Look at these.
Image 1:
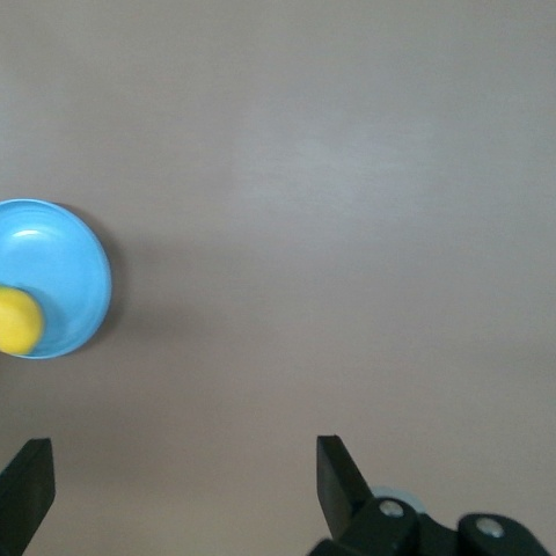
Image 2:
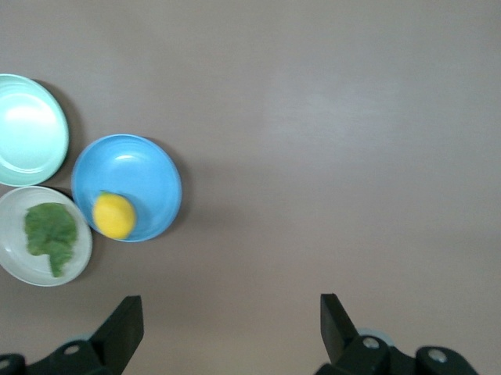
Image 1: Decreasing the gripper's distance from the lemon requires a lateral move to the left.
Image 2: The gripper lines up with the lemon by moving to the left.
